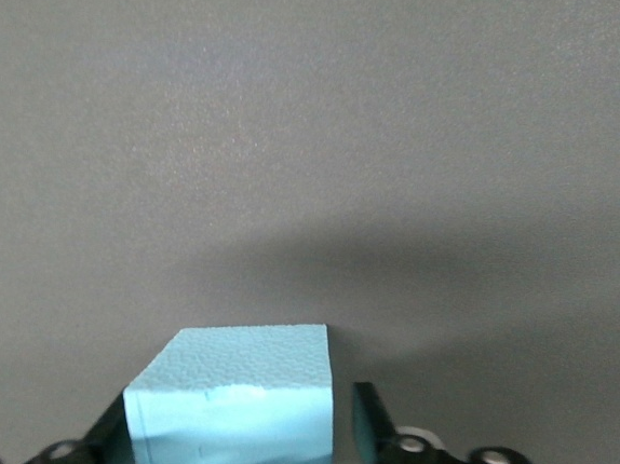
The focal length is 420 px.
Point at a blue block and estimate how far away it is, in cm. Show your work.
Location: (229, 409)
Edge pixels: (127, 418), (332, 418)
Span in the image = 332 - 127 = 205 px
Real span ≈ 5.5 cm
Distance from the camera = focal length · real span / span in the image = 420 · 5.5 / 205 = 11.3 cm
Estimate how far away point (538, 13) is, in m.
0.149
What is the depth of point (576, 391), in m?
0.166
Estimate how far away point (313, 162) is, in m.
0.161
